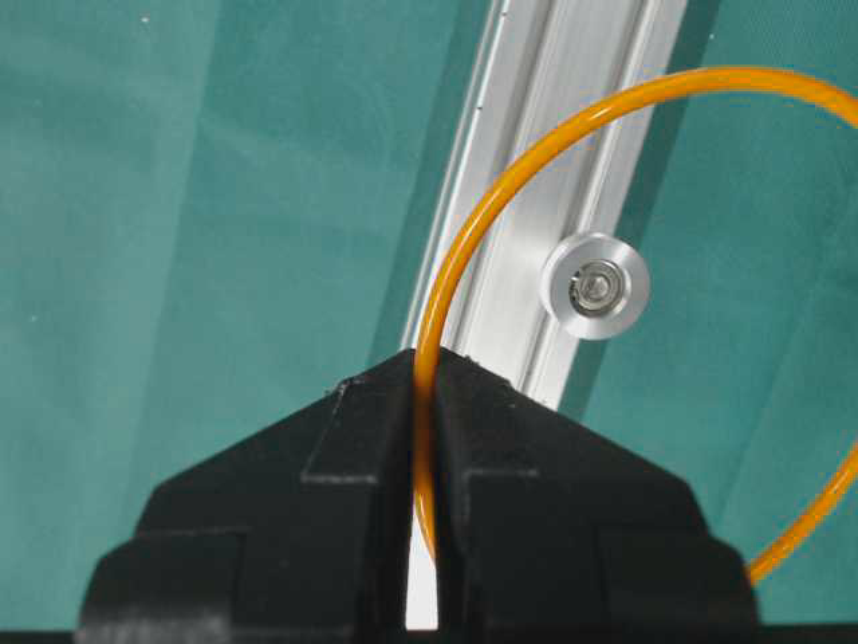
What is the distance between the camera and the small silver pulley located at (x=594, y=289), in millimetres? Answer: Close to 268 mm.
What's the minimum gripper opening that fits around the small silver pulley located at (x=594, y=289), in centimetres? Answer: I'd put it at 3.3 cm.
